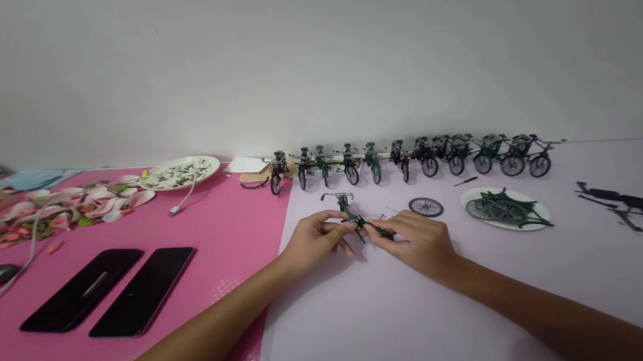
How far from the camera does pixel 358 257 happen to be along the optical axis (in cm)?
35.2

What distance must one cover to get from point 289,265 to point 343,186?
299 mm

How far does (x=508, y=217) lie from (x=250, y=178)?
0.608 m

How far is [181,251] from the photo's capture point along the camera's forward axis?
21.80 inches

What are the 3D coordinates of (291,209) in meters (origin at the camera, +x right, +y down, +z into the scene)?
(-0.068, 0.088, 0.480)

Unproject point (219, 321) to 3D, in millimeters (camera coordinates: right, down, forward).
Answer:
(-117, 214, 235)

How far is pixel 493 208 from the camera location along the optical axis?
39.8 centimetres

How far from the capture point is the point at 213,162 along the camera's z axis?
65.2 centimetres

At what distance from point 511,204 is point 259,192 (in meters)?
0.555

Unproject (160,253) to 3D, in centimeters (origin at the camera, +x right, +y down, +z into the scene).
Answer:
(-41.9, 25.4, 54.9)

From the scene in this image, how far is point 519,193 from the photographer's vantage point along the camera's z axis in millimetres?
446

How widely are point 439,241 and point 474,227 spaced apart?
0.633ft

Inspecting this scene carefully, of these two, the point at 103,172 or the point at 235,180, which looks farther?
the point at 103,172

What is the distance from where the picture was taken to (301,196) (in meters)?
0.511

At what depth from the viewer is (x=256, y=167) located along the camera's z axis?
0.631 metres

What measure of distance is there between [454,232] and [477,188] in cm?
18.5

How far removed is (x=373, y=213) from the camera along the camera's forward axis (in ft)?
1.422

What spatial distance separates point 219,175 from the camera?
633 millimetres

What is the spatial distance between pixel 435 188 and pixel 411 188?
0.056 m
